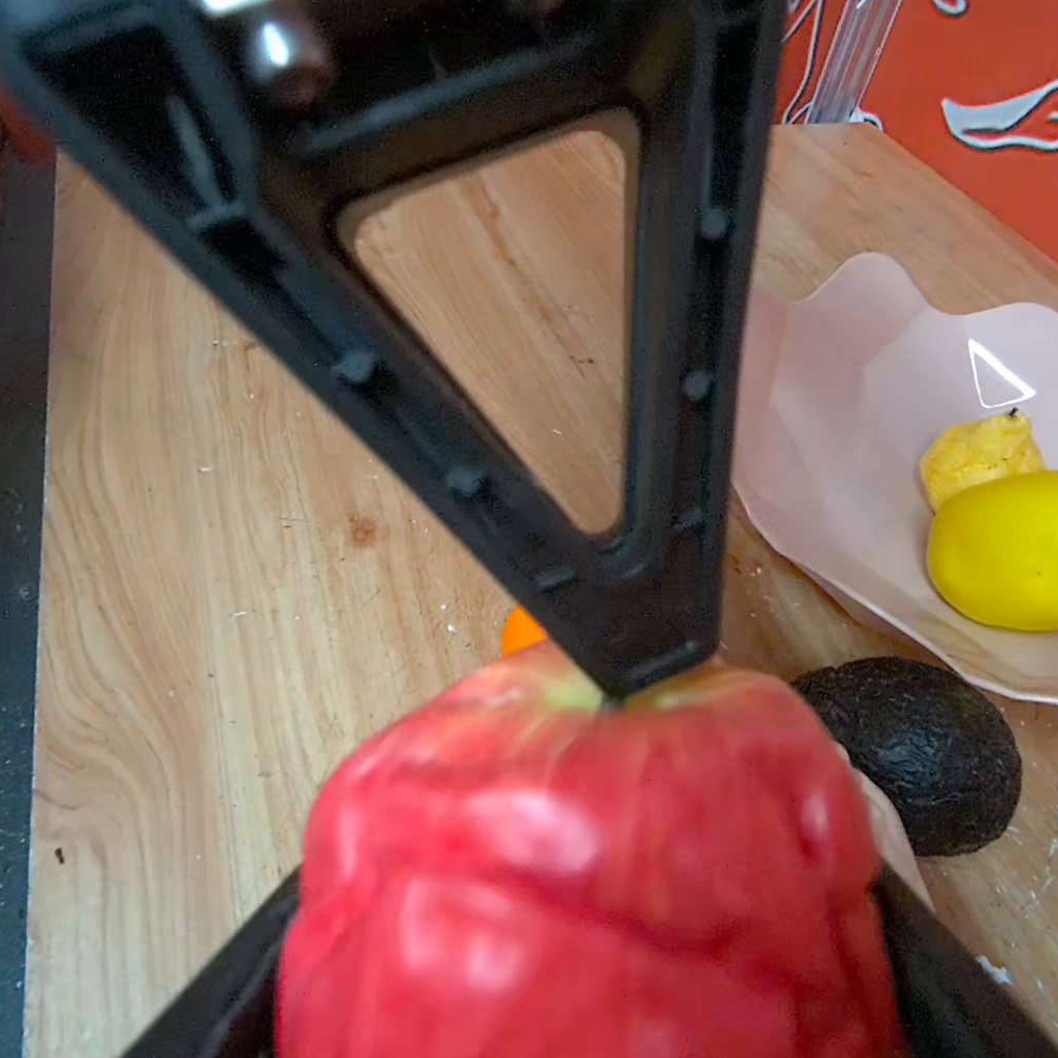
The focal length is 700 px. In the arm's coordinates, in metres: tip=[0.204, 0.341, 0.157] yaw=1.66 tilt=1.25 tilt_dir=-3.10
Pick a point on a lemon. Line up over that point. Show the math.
Lemon: pixel (1040, 555)
Going straight down, the gripper lands at: (595, 895)
Gap right in the image ≈ 0.190 m
Gap up in the image ≈ 0.150 m
Image right, in the arm's axes = (cos(yaw), sin(yaw)) = (cos(1.66), sin(1.66)) = (-0.089, 0.996)
Image up, in the arm's axes = (-sin(yaw), cos(yaw)) = (-0.996, -0.089)
Move = gap right · image right + gap up · image up = 0.190 · (-0.089, 0.996) + 0.150 · (-0.996, -0.089) = (-0.166, 0.176) m
New position = tip + move = (0.204, 0.341) + (-0.166, 0.176) = (0.038, 0.517) m
Length of the move = √((-0.166)² + 0.176²) = 0.242 m
Lined up already (within 0.02 m)? 0.242 ≥ 0.02, so no
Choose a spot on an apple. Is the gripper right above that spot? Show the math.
Apple: pixel (587, 917)
Going straight down, the gripper lands at: (595, 895)
Gap right in the image ≈ -0.006 m
Gap up in the image ≈ -0.012 m
Image right, in the arm's axes = (cos(yaw), sin(yaw)) = (cos(1.66), sin(1.66)) = (-0.089, 0.996)
Image up, in the arm's axes = (-sin(yaw), cos(yaw)) = (-0.996, -0.089)
Move = gap right · image right + gap up · image up = -0.006 · (-0.089, 0.996) + (-0.012) · (-0.996, -0.089) = (0.012, -0.005) m
New position = tip + move = (0.204, 0.341) + (0.012, -0.005) = (0.216, 0.336) m
Length of the move = √(0.012² + (-0.005)²) = 0.013 m
Lined up (within 0.02 m)? 0.013 < 0.02, so yes
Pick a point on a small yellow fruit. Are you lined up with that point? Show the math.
Small yellow fruit: pixel (981, 458)
Going straight down, the gripper lands at: (595, 895)
Gap right in the image ≈ 0.196 m
Gap up in the image ≈ 0.212 m
Image right, in the arm's axes = (cos(yaw), sin(yaw)) = (cos(1.66), sin(1.66)) = (-0.089, 0.996)
Image up, in the arm's axes = (-sin(yaw), cos(yaw)) = (-0.996, -0.089)
Move = gap right · image right + gap up · image up = 0.196 · (-0.089, 0.996) + 0.212 · (-0.996, -0.089) = (-0.229, 0.176) m
New position = tip + move = (0.204, 0.341) + (-0.229, 0.176) = (-0.025, 0.517) m
Length of the move = √((-0.229)² + 0.176²) = 0.289 m
Lined up (within 0.02 m)? 0.289 ≥ 0.02, so no
